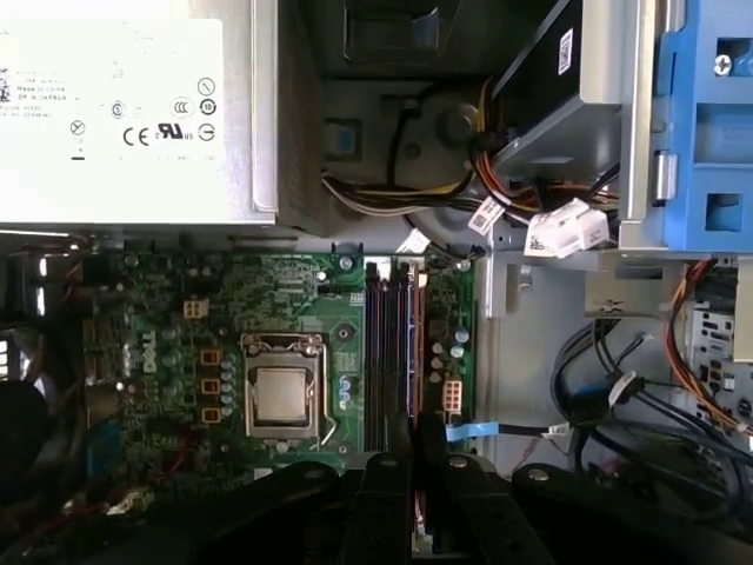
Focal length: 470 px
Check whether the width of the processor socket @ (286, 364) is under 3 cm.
nope
